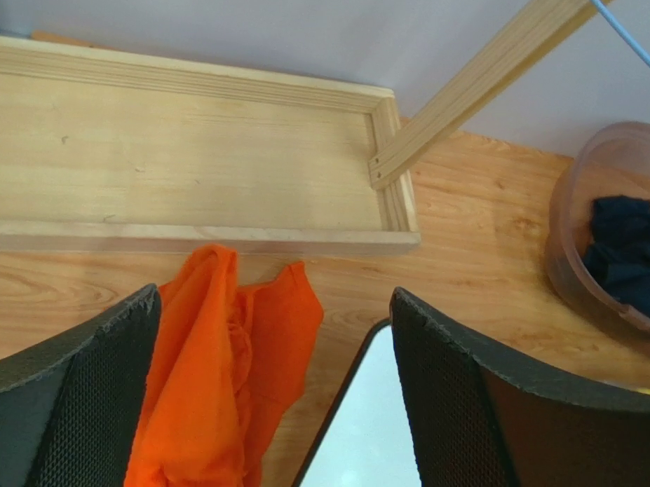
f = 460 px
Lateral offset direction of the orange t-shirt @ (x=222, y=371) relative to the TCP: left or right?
Left
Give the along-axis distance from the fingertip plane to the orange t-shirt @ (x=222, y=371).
10.4 cm
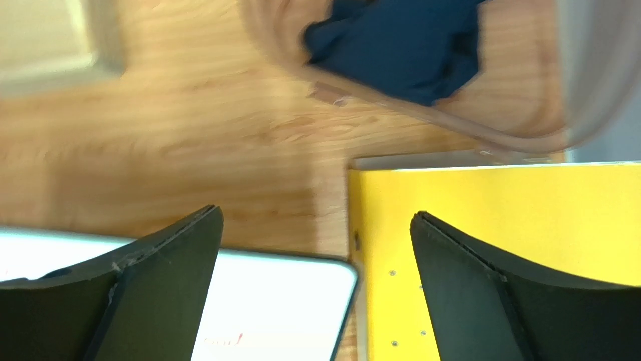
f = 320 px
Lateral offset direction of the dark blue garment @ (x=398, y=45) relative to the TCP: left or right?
Right
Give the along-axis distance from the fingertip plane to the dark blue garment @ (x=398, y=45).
20.2 cm
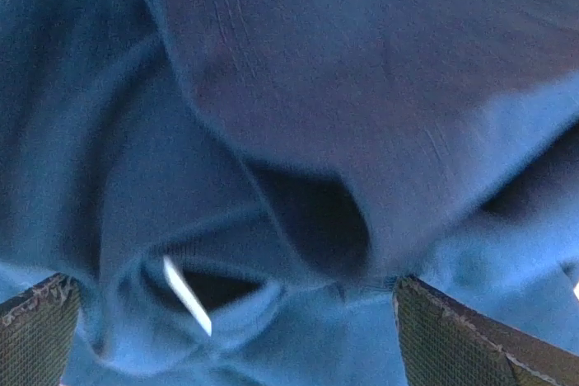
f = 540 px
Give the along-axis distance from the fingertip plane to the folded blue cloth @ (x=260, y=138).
1.8 cm
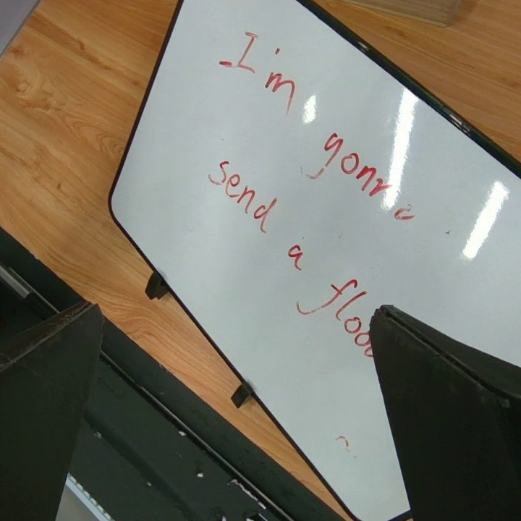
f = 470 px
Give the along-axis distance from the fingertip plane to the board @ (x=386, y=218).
14.0 cm
